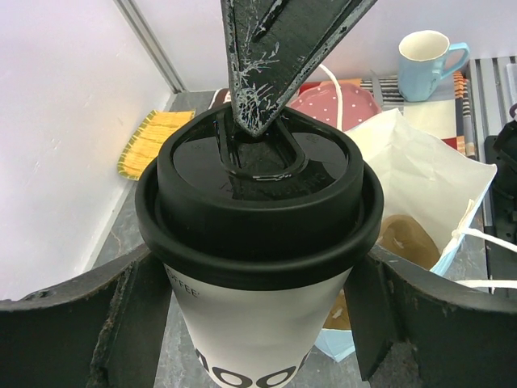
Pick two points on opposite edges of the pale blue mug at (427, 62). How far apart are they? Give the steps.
True size ≈ 10.3 cm
Edges: (405, 38), (442, 78)
Size in pixels = √((442 − 405)² + (78 − 38)²) = 54 px
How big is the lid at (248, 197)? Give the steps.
True size ≈ 7.7 cm
Edges: (138, 190), (382, 206)
Size in pixels = √((382 − 138)² + (206 − 190)²) = 245 px
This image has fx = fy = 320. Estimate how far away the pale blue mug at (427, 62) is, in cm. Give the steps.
Distance = focal length × true size ÷ size in pixels = 320 × 10.3 ÷ 54 = 61.0 cm
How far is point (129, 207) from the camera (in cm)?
71.1
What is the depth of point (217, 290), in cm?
8.7
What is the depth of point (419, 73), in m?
0.573
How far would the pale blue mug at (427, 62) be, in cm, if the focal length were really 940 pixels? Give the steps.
Distance = focal length × true size ÷ size in pixels = 940 × 10.3 ÷ 54 = 179.3 cm
